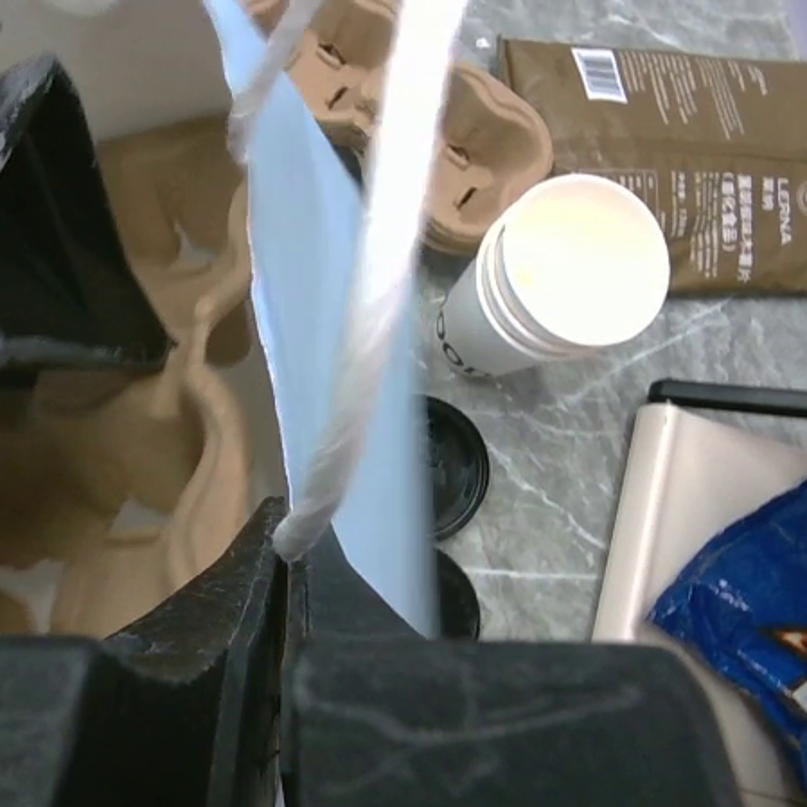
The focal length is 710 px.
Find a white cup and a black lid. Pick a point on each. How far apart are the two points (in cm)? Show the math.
White cup: at (568, 277), depth ≈ 34.7 cm
Black lid: at (457, 453), depth ≈ 46.1 cm
Offset in the image plane ≈ 9.7 cm
Depth offset = 46.1 − 34.7 = 11.4 cm
Distance = √(offset in the image plane² + depth offset²) = √(9.7² + 11.4²) = 15.0 cm
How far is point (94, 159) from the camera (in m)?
0.156
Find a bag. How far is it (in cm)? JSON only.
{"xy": [744, 187], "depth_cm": 50.3}
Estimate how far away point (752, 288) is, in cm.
51.5
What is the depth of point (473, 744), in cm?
3.1
